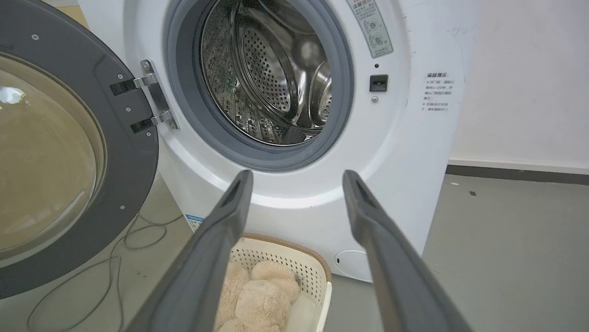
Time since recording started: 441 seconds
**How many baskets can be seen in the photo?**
There is one basket.

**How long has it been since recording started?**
441 seconds

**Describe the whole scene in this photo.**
A white front-loading washing machine stands on a grey floor with its round door swung open to the left, showing a shiny metal drum. In front of it is a light-coloured basket holding a tan plush toy, and two dark gripper fingers reach in from the bottom of the view. A cable lies on the floor at the left, and a pale wall is on the right.

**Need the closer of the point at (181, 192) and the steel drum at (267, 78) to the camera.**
The point at (181, 192)

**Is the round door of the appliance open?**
Yes, it's open.

